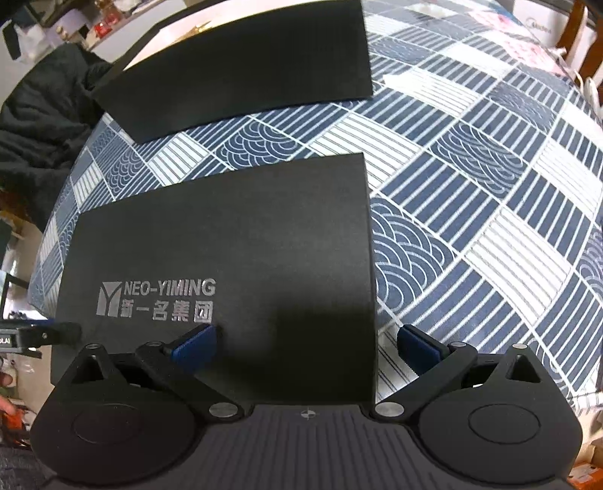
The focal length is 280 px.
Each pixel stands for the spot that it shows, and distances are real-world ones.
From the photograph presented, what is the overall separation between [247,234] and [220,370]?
3.11 inches

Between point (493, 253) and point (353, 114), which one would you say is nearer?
point (493, 253)

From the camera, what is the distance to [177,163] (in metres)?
0.30

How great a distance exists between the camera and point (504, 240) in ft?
0.57

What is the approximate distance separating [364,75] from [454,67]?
14.2 cm

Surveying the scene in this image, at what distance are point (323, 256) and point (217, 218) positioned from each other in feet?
0.25

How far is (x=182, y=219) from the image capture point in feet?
0.61

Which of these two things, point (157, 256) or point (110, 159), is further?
point (110, 159)

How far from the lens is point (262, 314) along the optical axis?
142mm

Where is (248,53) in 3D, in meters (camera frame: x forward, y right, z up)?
(0.213, -0.049, 0.176)

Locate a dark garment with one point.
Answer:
(37, 125)

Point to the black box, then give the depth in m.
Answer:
(240, 64), 0.225 m

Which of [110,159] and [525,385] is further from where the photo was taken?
[110,159]

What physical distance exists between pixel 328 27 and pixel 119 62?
0.29 m

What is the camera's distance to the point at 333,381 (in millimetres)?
119

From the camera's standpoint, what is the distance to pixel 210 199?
7.26 inches

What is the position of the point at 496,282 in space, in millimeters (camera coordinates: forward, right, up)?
(164, 138, -25)

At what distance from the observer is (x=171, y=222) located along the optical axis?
0.19m

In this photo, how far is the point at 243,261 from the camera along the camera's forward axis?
15.8cm
